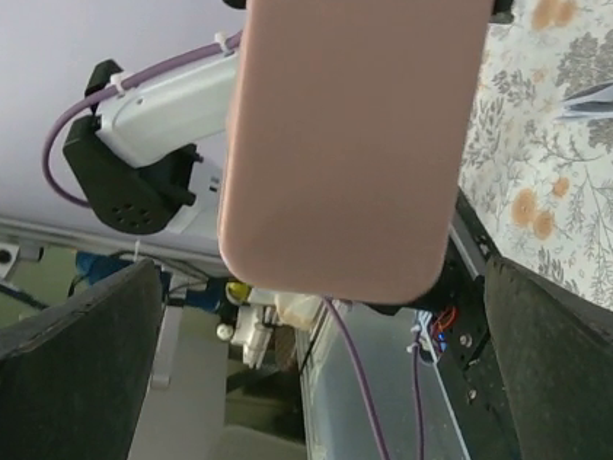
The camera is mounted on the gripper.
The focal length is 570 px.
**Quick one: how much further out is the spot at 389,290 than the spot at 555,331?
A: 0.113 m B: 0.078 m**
B

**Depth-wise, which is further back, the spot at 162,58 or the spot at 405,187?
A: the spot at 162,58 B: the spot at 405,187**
A

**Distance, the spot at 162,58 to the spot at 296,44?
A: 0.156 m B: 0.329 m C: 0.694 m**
C

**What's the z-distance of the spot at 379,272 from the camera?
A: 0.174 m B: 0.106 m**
A

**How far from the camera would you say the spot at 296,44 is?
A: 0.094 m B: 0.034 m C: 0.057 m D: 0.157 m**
D

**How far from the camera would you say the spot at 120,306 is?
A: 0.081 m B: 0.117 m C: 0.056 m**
B

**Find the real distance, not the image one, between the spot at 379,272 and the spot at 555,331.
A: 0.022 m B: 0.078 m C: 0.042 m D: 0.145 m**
B

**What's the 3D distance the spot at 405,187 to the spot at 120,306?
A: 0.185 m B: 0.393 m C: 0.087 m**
C

